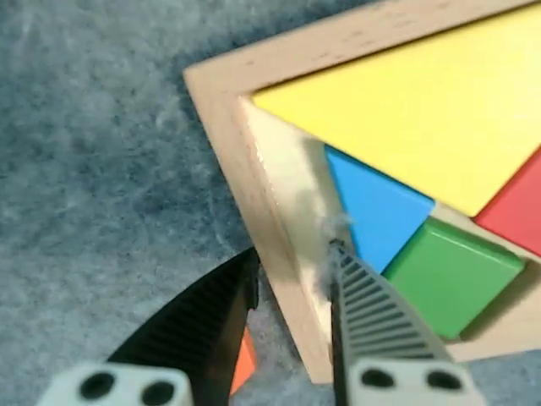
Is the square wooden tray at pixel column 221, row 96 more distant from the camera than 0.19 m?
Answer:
nope
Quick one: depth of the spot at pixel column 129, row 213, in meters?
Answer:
around 0.123 m
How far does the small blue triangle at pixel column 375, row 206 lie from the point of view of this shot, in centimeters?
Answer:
around 10.7 cm
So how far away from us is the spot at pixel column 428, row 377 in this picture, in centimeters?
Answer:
around 7.3 cm
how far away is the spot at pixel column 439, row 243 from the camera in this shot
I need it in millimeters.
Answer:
around 110 mm
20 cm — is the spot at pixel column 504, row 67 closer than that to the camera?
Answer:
yep
